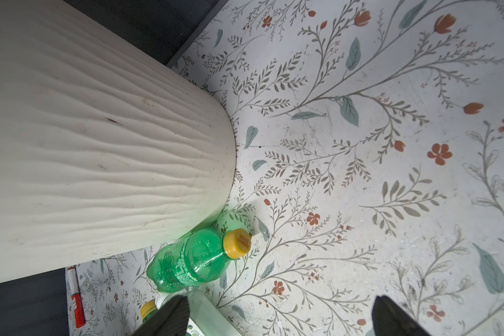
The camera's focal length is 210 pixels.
which is smaller irl, the yellow cap @ x=238, y=243 or the green bottle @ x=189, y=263
=> the yellow cap
Looking through the camera, how would the green bottle @ x=189, y=263 have to move, left/right, up/down and forward/back, to end up at the yellow cap @ x=238, y=243? Round it.
=> 6 centimetres right; 2 centimetres up; 1 centimetre back
